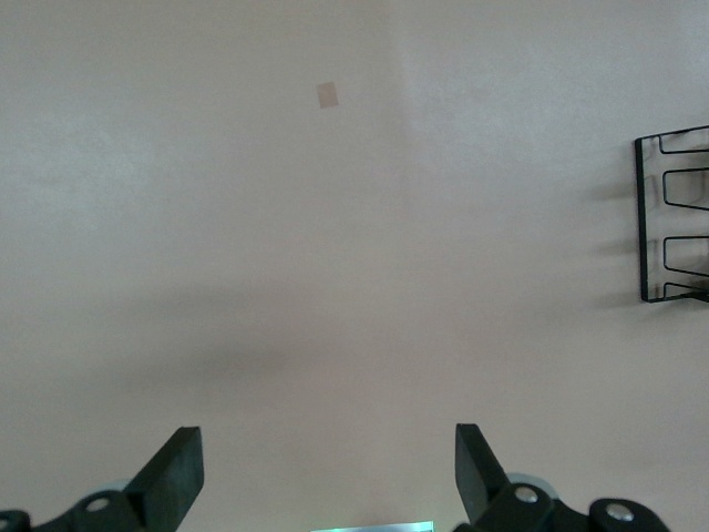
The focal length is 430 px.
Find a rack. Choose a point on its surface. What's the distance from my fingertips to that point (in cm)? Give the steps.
Where the fingertips would meet: pixel (331, 433), depth ≈ 16.4 cm
Rack: pixel (671, 216), depth ≈ 58.3 cm
Ahead = object depth − fingertip depth = 58.3 − 16.4 = 41.9 cm
Right of the fingertips ≈ 44.1 cm
Down from the fingertips ≈ -13.7 cm
Straight-line distance = √(ahead² + right² + down²) = √(41.9² + 44.1² + (-13.7)²) = 62.4 cm
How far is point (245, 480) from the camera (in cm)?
64.9
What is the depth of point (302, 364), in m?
0.618
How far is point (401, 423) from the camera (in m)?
0.634
